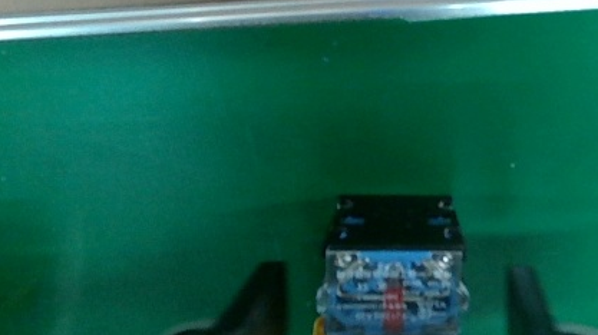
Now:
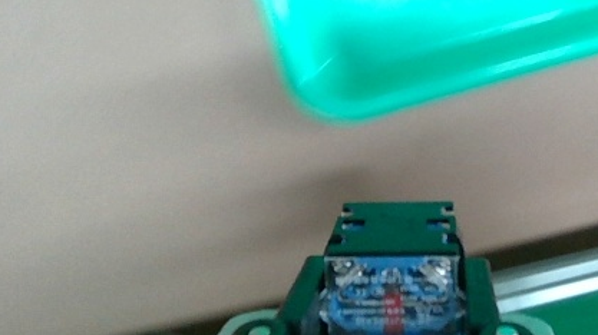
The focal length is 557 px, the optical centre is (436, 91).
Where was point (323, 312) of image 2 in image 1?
on the gripper
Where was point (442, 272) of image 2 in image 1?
moved
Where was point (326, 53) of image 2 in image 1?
out of view
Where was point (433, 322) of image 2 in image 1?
moved
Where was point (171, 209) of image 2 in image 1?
out of view
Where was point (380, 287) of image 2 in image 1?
moved
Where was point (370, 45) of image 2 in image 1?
out of view
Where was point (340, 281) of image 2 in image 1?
moved
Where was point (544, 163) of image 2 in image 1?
out of view
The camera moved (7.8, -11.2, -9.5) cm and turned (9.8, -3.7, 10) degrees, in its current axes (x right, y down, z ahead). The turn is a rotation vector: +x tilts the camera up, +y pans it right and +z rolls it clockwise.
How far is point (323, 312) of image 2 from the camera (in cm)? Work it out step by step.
Match in image 1: it moves with the camera, so can't triangulate
Estimated depth ≈ 14.0 cm
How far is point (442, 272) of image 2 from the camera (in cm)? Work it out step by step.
Match in image 1: it moved, so can't triangulate
Estimated depth ≈ 13.6 cm
